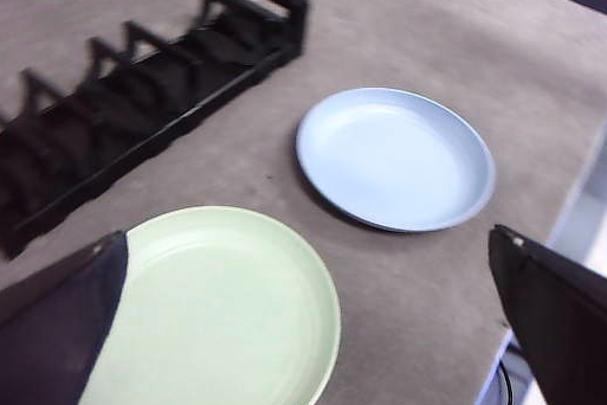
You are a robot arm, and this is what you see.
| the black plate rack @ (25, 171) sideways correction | left 25.1 centimeters |
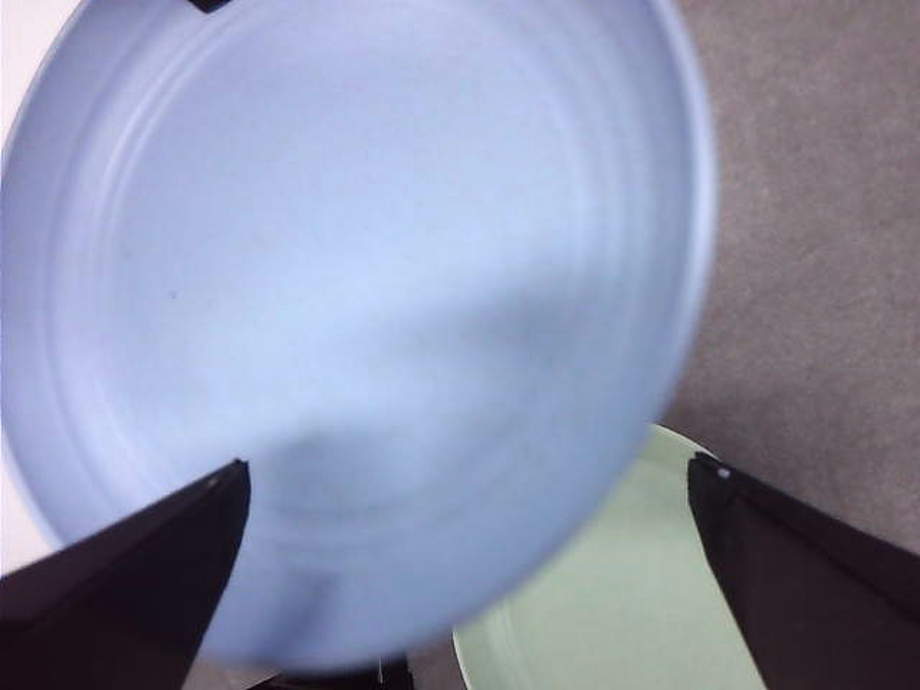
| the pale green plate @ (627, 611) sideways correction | right 8.1 centimeters |
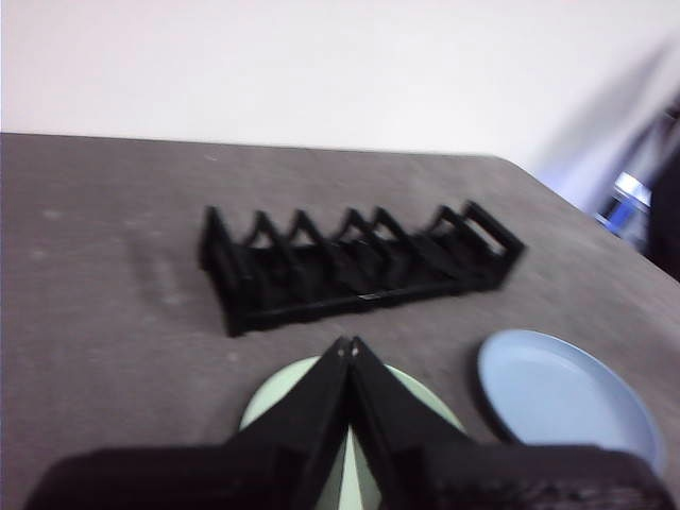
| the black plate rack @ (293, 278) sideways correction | left 5.4 centimeters |
